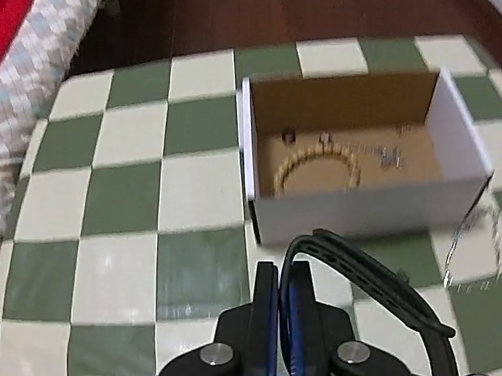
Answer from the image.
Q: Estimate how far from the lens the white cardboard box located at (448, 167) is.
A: Roughly 35.0 cm.
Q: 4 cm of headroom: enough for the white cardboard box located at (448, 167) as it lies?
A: Nope.
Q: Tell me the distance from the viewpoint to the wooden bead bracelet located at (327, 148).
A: Roughly 37.8 cm.
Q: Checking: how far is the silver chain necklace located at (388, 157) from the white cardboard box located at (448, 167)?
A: Roughly 5.8 cm.
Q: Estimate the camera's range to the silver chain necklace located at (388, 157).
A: Roughly 37.7 cm.
